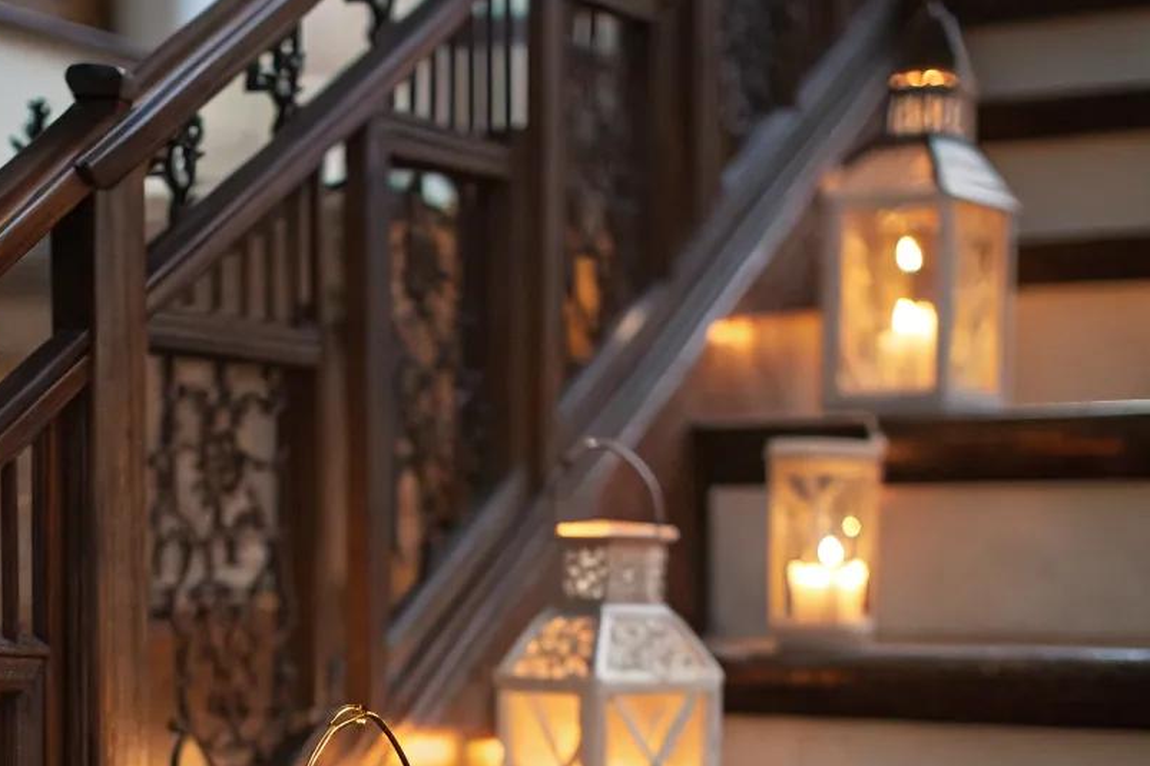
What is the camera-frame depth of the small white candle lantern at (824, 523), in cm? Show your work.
Edges: (824, 436), (824, 634)
True span parallel to the image plane ≈ 21.6 cm
Span in pixels = 634 − 436 = 198 px
Focal length ≈ 2350 px
Distance from the camera = focal length × true span / span in pixels = 2350 × 21.6 / 198 = 256.4 cm
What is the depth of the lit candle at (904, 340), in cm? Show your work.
Edges: (908, 297), (904, 395)
True span parallel to the image plane ≈ 11.6 cm
Span in pixels = √((908 − 904)² + (395 − 297)²) = 98 px
Distance from the camera = focal length × true span / span in pixels = 2350 × 11.6 / 98 = 278.2 cm
